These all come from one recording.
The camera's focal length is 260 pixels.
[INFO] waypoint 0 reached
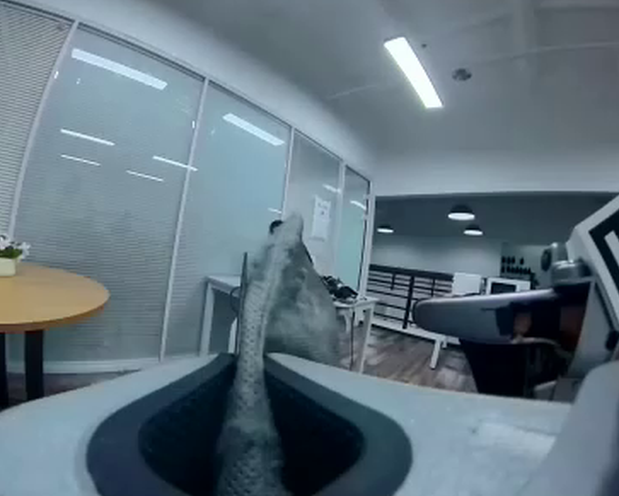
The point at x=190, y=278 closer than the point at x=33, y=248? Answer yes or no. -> no
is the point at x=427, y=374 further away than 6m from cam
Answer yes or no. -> no
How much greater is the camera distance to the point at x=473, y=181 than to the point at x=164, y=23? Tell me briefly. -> Around 2.39m, I think.
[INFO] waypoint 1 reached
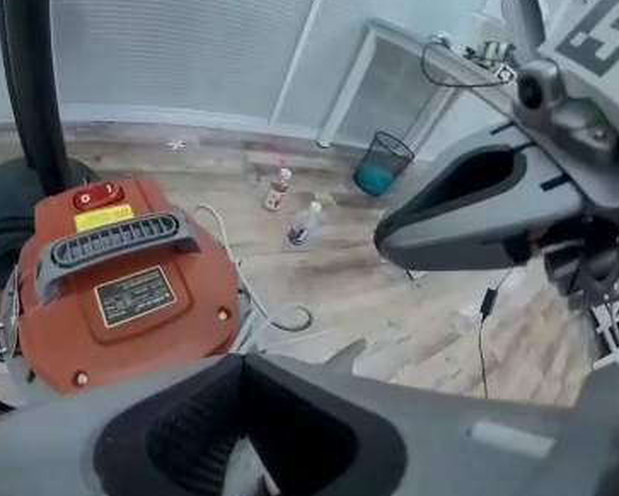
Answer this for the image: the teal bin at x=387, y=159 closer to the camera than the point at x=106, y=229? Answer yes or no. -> no
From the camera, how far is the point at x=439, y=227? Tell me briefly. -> Estimated at 0.13m.
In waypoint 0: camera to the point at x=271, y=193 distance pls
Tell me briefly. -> Roughly 2.48m from the viewpoint.
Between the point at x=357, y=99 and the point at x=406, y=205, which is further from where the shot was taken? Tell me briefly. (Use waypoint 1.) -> The point at x=357, y=99 is more distant.
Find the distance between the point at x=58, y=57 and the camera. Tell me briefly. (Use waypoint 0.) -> Roughly 0.85m.
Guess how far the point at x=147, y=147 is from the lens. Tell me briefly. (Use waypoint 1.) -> I'd estimate 0.88m.
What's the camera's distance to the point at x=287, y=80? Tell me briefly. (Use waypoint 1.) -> Roughly 1.14m from the viewpoint.
